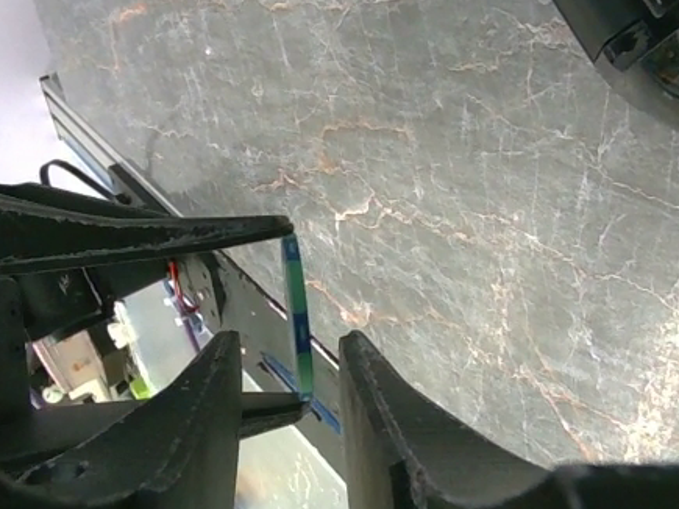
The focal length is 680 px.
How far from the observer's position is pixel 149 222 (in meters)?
0.14

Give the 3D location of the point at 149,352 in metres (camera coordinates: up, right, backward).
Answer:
(-0.116, -0.227, -0.789)

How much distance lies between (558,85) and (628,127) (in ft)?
0.08

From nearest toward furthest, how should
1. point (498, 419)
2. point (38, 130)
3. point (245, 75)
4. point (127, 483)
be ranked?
point (127, 483) < point (498, 419) < point (245, 75) < point (38, 130)

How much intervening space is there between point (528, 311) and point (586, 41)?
0.11 metres

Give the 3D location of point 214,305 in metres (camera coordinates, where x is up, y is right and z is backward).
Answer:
(-0.040, -0.100, -0.532)

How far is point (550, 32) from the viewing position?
188 mm

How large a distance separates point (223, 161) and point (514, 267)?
0.23 meters

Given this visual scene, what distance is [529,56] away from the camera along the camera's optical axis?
0.643 ft

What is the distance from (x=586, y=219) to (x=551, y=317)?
0.04 m

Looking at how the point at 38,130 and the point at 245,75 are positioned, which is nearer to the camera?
the point at 245,75

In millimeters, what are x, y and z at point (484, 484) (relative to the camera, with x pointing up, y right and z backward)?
(-23, 14, -68)

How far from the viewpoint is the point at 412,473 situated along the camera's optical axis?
0.07 meters

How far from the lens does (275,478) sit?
2.071 feet

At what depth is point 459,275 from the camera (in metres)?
0.27

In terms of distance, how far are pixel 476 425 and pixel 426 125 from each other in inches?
5.51

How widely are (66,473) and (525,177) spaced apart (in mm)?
178

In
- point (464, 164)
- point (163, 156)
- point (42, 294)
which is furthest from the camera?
point (163, 156)

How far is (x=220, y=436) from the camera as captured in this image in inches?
4.02

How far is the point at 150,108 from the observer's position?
0.49 metres

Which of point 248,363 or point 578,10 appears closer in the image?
point 578,10

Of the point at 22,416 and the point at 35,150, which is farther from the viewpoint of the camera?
the point at 35,150

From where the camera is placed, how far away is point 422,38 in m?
0.23
